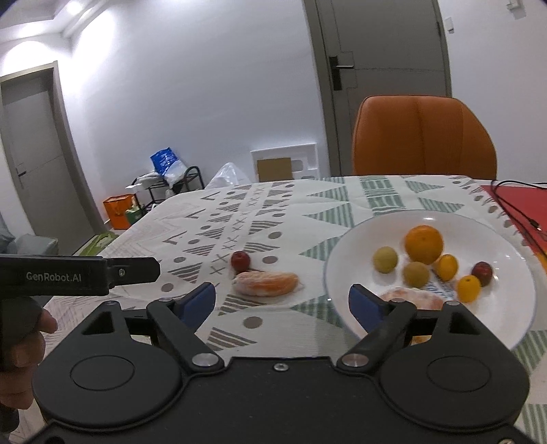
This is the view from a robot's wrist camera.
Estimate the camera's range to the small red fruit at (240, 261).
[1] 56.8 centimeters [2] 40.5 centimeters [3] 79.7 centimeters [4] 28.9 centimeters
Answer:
[4] 28.9 centimeters
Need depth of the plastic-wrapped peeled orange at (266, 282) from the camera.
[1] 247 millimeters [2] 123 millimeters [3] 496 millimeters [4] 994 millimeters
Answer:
[1] 247 millimeters
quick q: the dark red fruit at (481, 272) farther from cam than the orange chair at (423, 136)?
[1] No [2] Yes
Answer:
[1] No
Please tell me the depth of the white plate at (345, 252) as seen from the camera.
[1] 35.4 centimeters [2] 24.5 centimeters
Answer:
[2] 24.5 centimeters
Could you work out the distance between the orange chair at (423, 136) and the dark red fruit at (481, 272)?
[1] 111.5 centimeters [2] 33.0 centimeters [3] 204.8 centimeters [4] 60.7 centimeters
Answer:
[4] 60.7 centimeters
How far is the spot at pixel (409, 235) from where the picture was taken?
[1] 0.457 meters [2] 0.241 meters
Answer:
[2] 0.241 meters
